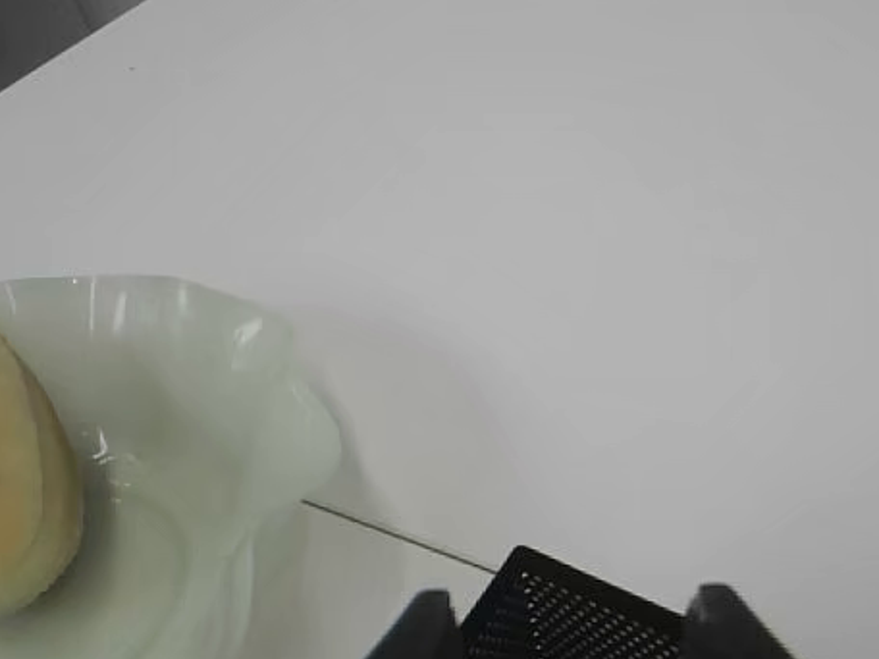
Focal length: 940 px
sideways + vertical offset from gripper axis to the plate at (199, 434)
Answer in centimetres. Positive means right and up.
-13.4, -8.2

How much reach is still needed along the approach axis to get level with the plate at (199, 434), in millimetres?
228

